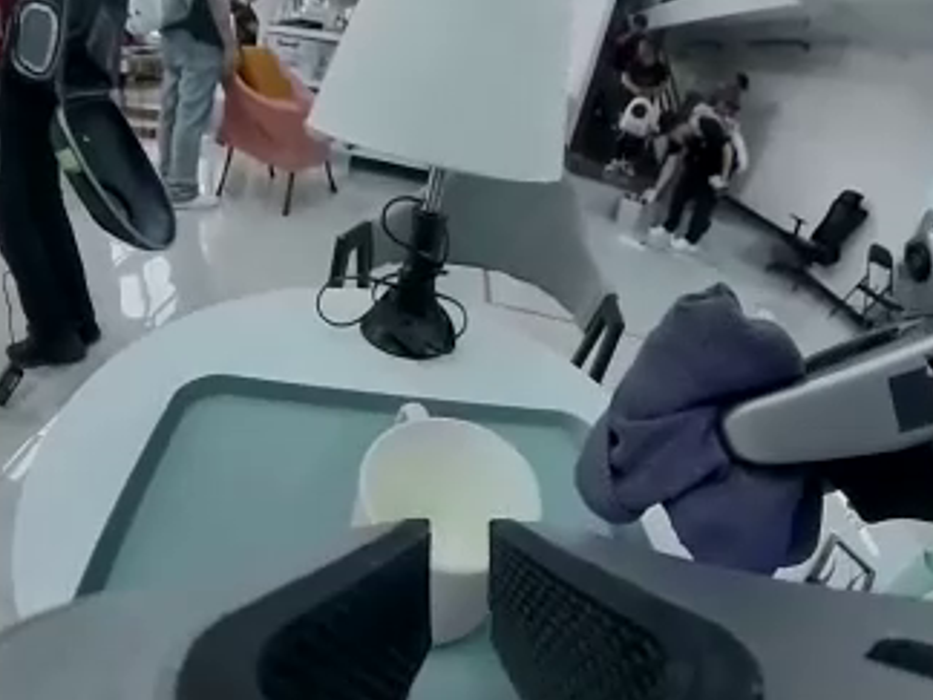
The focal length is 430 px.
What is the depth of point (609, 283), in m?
0.78
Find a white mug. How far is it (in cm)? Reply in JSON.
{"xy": [453, 476], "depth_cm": 19.4}
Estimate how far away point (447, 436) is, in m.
0.21
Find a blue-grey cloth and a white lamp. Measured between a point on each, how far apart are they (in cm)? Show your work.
Blue-grey cloth: at (652, 450), depth ≈ 16.0 cm
White lamp: at (447, 70), depth ≈ 25.6 cm
Difference across the image ≈ 22.5 cm
Depth difference = 25.6 - 16.0 = 9.6 cm
Distance = √(difference across the image² + depth difference²) = √(22.5² + 9.6²) = 24.5 cm
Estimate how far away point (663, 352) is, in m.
0.16
